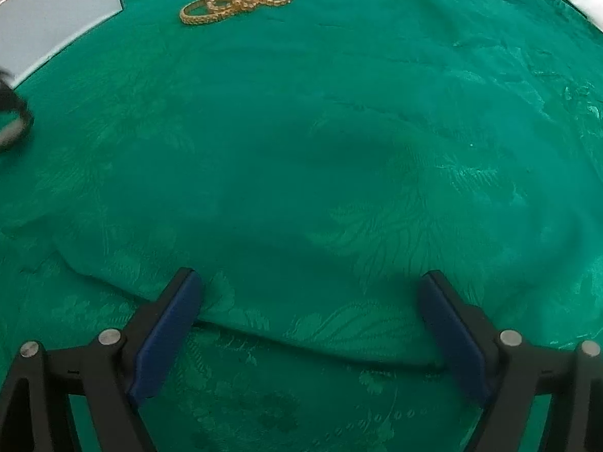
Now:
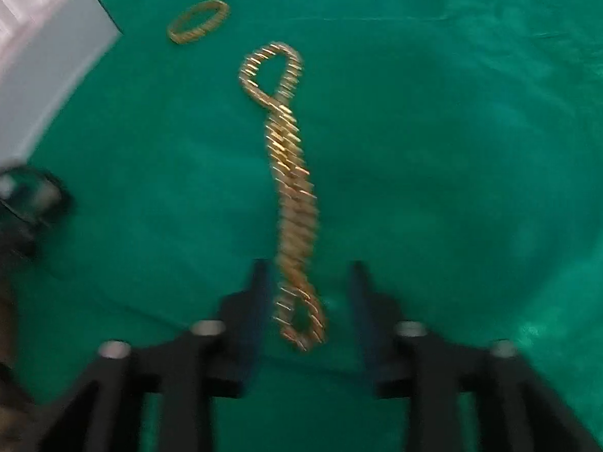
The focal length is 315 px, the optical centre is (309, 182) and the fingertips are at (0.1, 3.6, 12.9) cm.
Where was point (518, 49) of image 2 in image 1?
[525, 79]
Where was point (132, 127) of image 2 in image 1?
[124, 88]
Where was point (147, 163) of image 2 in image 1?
[136, 121]
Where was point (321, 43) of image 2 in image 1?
[335, 45]
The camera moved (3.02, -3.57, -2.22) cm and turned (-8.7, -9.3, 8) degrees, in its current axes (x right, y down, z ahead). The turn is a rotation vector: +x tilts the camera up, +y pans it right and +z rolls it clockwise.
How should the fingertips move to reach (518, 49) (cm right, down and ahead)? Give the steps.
Same point in image 1: (525, 79)
Lens distortion: too large to triangulate
Estimated depth ≈ 17.2 cm
Right of the camera ≈ 14.8 cm
Down from the camera ≈ -9.4 cm
Offset = (right, down, depth) - fingertips = (14.8, -9.4, 17.2) - (0.1, 3.6, 12.9) = (14.7, -13.0, 4.3) cm
Between the fingers? no
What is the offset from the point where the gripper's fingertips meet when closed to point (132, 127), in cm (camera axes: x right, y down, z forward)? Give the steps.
Same point in image 1: (124, 88)
Lens distortion: significant, but it mostly cancels in the depth
Corrected for the turn = (124, 88) rotated by (8.7, 9.3, -8) degrees = (166, 66)
Parallax in y = 66 - 127 = -61 px
Pixels from centre = 66 - 182 = -116 px
Depth = (focal length · move down - pixels from centre · move ahead) / parallax = (315 · (-3.57) - (-116) · (-2.22)) / (-61) = (-1124.55 - 257.52) / (-61) = -1382.07 / (-61) = 22.7 cm
Right of the camera ≈ -14.6 cm
Down from the camera ≈ -4.5 cm
Offset = (right, down, depth) - fingertips = (-14.6, -4.5, 22.7) - (0.1, 3.6, 12.9) = (-14.7, -8.1, 9.8) cm
Between the fingers? no
